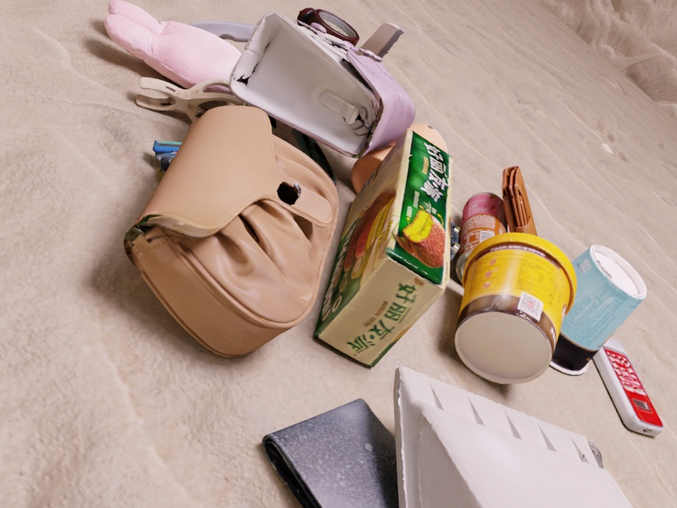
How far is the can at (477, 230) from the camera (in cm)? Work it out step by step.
Edges: (476, 194), (461, 283)
True span ≈ 10.8 cm
Span in pixels = √((476 − 461)² + (283 − 194)²) = 90 px
Focal length ≈ 710 px
Depth = focal length × true span / span in pixels = 710 × 10.8 / 90 = 85.2 cm
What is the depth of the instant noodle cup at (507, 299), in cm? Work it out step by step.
Edges: (514, 232), (514, 385)
True span ≈ 15.2 cm
Span in pixels = 385 − 232 = 153 px
Depth = focal length × true span / span in pixels = 710 × 15.2 / 153 = 70.5 cm
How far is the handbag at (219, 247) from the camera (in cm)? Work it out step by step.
Edges: (169, 166), (313, 305)
True span ≈ 15.9 cm
Span in pixels = √((313 − 169)² + (305 − 166)²) = 200 px
Depth = focal length × true span / span in pixels = 710 × 15.9 / 200 = 56.4 cm
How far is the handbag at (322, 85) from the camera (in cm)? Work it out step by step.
Edges: (228, 86), (401, 86)
True span ≈ 17.4 cm
Span in pixels = 401 − 228 = 173 px
Depth = focal length × true span / span in pixels = 710 × 17.4 / 173 = 71.4 cm
